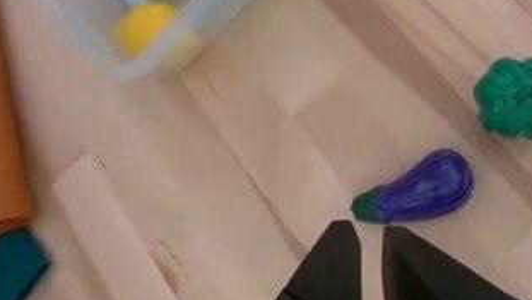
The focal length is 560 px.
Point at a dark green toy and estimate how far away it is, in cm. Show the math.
Position in the image: (522, 96)
Opposite edges: (523, 60), (523, 138)
Size in the image = 138 - 60 = 78 px
Physical size ~ 4.1 cm
Distance = focal length * physical size / size in the image = 560 * 4.1 / 78 = 29.4 cm
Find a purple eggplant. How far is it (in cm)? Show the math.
Position in the image: (426, 192)
Opposite edges: (373, 222), (470, 166)
Size in the image = sqrt((470 - 373)**2 + (222 - 166)**2) = 112 px
Physical size ~ 6.4 cm
Distance = focal length * physical size / size in the image = 560 * 6.4 / 112 = 32.0 cm
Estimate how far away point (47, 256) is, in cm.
41.3
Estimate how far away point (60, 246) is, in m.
0.411
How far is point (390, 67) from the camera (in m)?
0.361
